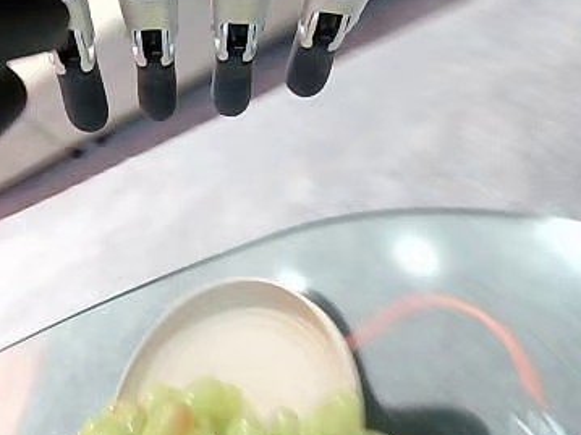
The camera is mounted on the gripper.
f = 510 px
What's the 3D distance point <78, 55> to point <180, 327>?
Approximately 12.2 inches

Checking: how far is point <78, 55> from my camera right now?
Approximately 5.3 inches

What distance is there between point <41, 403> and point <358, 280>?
Approximately 13.8 inches

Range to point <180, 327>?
Approximately 16.2 inches

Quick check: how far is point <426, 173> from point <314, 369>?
Approximately 24.8 inches

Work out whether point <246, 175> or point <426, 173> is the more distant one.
Point <246, 175>

